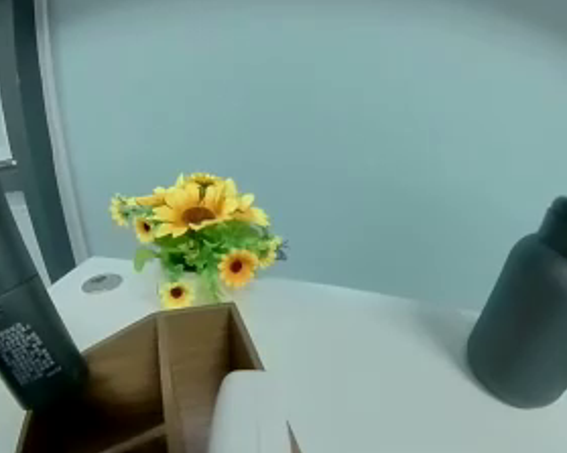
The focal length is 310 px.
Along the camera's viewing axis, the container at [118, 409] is 19.8 cm out.
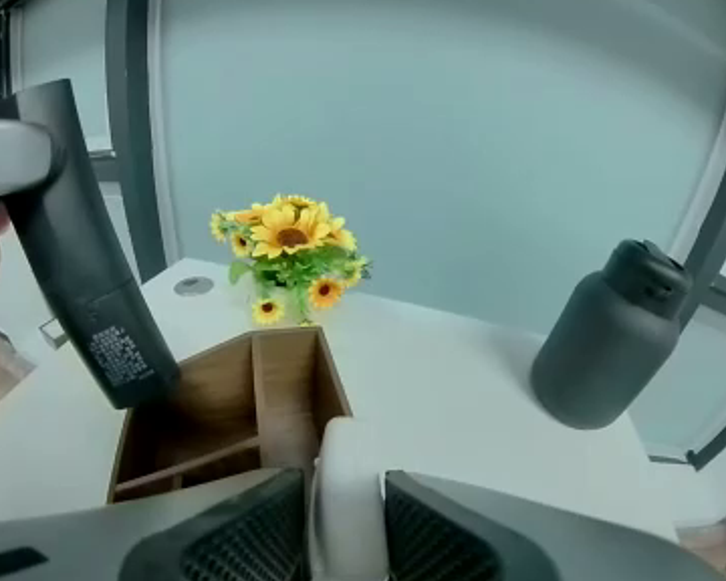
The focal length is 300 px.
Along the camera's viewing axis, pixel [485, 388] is 36.1 cm out.
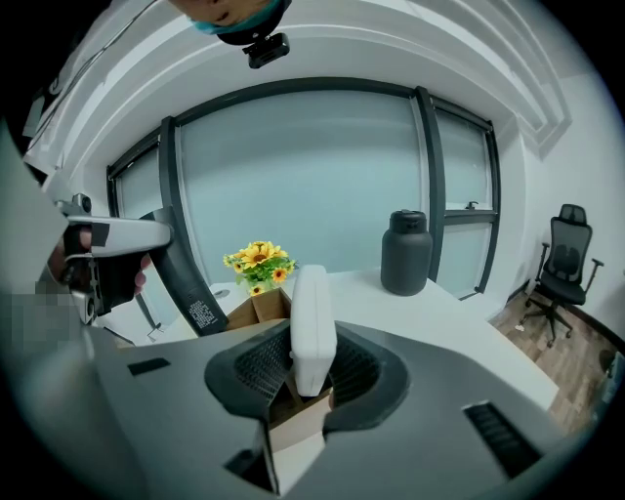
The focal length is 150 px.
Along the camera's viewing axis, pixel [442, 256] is 88.0 cm out.
